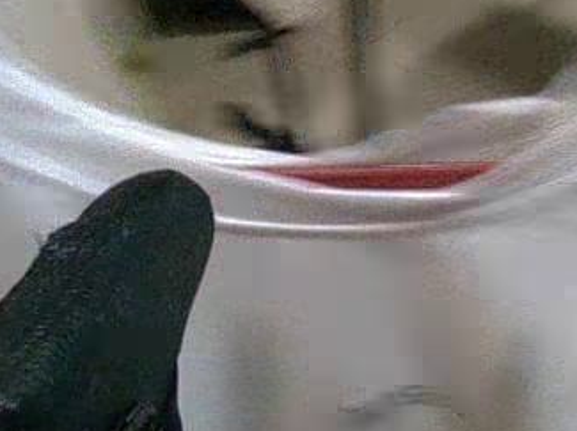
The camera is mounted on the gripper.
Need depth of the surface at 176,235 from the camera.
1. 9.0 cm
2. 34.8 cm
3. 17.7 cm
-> 1.
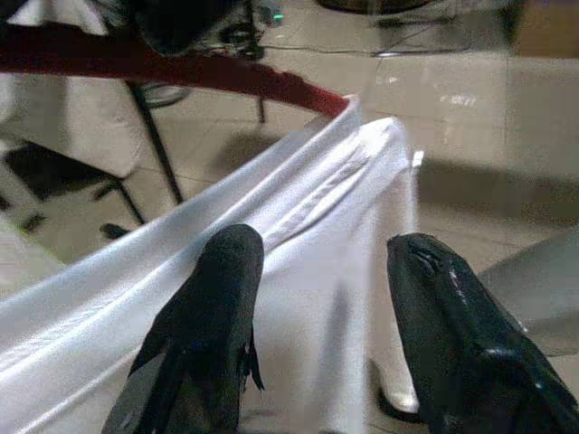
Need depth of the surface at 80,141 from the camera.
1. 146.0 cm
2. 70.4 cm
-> 2.
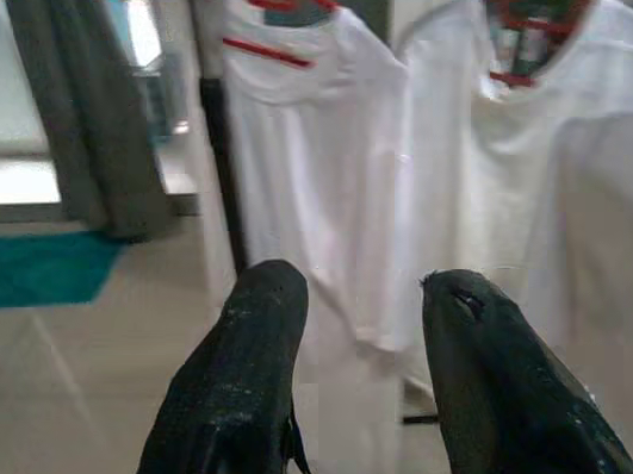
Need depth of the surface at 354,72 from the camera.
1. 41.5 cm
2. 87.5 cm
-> 1.
